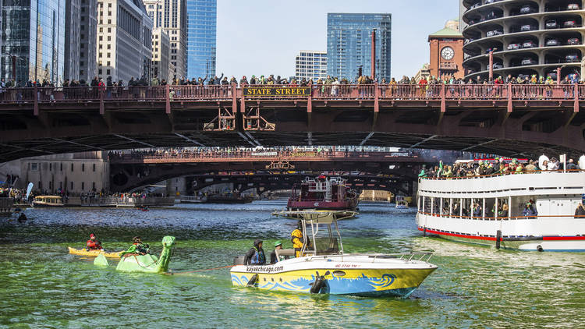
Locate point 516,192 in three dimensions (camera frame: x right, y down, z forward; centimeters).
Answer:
(1329, 169, 4009)

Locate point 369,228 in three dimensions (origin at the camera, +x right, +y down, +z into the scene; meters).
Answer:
(7.82, 6.55, 68.88)

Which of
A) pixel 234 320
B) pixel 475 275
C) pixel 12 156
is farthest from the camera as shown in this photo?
pixel 12 156

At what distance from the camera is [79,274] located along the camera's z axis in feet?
99.9

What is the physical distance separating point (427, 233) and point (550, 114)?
13.7 metres

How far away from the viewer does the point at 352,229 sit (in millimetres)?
66938

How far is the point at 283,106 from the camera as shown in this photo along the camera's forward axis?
4622 cm

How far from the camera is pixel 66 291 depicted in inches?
1019

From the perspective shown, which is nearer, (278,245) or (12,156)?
(278,245)

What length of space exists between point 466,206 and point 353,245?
8.44 meters

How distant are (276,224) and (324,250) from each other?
5339 centimetres

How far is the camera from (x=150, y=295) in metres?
25.4

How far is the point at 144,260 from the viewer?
3038 centimetres

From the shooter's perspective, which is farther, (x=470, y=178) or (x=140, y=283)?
(x=470, y=178)

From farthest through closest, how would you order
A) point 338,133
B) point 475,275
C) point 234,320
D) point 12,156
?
point 12,156 → point 338,133 → point 475,275 → point 234,320

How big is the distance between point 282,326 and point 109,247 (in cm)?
2547

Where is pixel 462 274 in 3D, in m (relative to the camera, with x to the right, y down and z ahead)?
(7.89, 5.10, 31.47)

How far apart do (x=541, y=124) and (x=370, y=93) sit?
1592cm

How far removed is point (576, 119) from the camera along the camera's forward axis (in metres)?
51.0

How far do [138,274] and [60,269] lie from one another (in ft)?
14.8

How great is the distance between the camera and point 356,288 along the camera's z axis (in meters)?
23.5

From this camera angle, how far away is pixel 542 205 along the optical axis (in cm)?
3928

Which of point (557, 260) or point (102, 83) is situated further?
point (102, 83)
